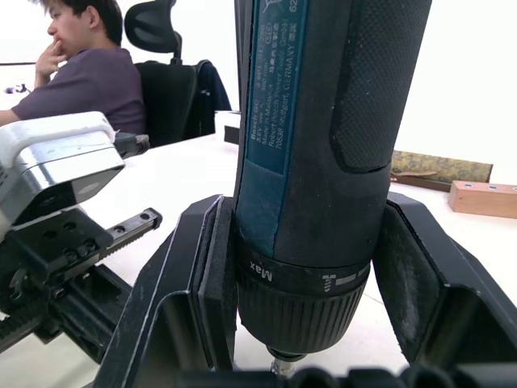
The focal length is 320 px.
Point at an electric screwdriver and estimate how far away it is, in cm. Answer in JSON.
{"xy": [329, 72], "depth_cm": 5.7}
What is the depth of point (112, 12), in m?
0.97
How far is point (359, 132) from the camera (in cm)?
6.1
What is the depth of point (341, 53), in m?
0.06
